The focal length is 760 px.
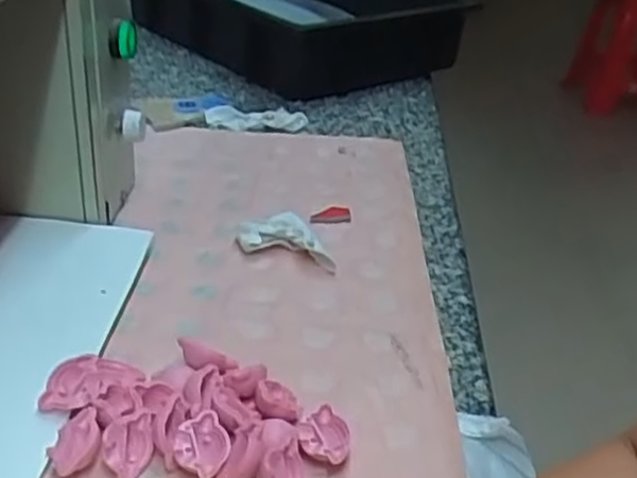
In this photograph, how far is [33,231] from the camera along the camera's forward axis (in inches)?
22.15

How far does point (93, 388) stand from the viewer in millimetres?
417

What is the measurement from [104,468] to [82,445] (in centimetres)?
1.7

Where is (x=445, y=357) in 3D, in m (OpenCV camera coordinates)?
(0.082, 0.077, 0.494)

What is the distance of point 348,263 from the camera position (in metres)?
0.584

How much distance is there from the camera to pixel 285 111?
2.796ft

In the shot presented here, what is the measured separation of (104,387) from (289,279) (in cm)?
17.9

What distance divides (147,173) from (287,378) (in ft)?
1.138

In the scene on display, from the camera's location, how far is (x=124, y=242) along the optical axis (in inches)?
22.25

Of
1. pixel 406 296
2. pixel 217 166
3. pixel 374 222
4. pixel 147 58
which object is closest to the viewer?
pixel 406 296

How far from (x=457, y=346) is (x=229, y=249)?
195 millimetres

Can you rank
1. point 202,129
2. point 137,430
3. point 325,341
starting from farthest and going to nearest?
1. point 202,129
2. point 325,341
3. point 137,430

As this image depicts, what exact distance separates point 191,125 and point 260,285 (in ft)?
1.130

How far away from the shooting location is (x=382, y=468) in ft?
1.326

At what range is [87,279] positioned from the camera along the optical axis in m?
0.523

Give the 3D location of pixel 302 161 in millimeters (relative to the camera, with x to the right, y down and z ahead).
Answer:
(-16, -75, 736)

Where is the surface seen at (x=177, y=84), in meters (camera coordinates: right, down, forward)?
(-0.192, -0.211, 1.028)

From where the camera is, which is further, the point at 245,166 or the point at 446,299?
the point at 245,166

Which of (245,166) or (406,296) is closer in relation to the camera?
(406,296)

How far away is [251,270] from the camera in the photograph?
0.572m

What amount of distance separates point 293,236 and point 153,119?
0.325 metres

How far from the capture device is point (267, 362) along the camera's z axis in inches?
18.22

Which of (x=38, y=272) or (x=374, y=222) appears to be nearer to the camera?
(x=38, y=272)
